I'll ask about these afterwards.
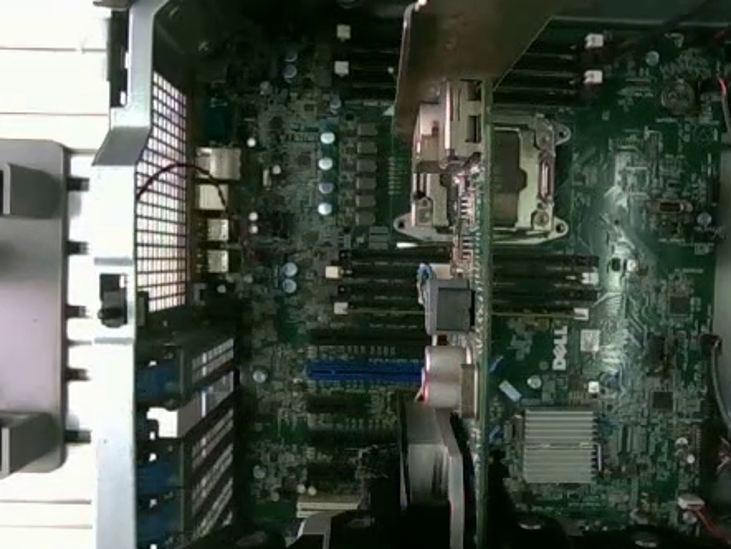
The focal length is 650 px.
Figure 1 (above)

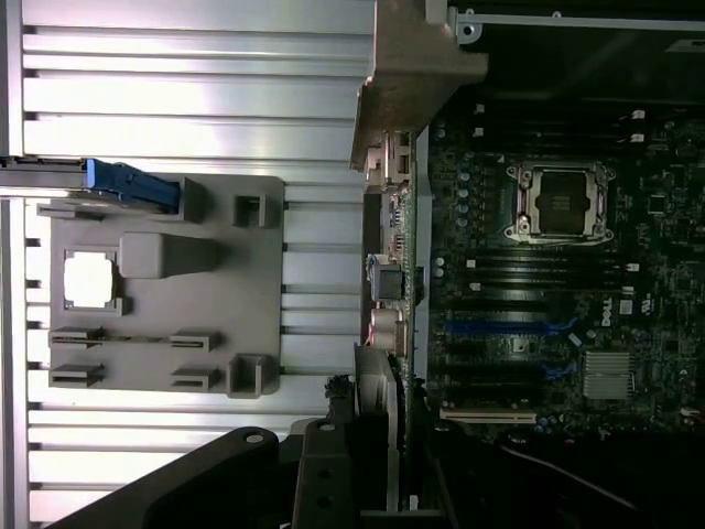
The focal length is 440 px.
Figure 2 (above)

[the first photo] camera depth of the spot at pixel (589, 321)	0.384 m.
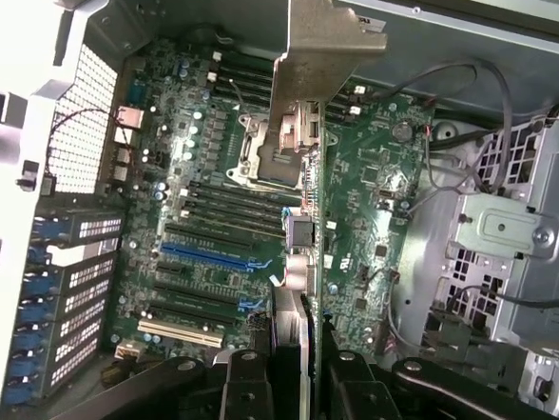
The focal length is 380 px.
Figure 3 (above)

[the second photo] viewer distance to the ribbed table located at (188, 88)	0.407 m.
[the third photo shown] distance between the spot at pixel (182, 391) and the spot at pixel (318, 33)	0.093 m.
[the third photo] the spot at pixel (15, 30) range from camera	0.388 m.
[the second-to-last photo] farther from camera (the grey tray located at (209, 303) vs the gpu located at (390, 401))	The grey tray.
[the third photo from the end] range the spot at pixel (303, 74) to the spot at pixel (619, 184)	0.198 m.
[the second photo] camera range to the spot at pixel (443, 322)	0.400 m.
